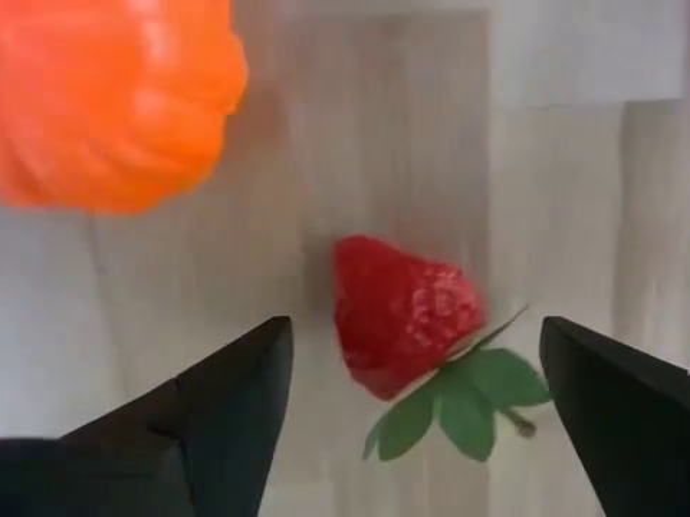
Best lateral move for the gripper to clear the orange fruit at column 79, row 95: right.
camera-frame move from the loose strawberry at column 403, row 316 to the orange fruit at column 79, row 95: 4.4 cm to the left, 3.3 cm up and 2.4 cm back
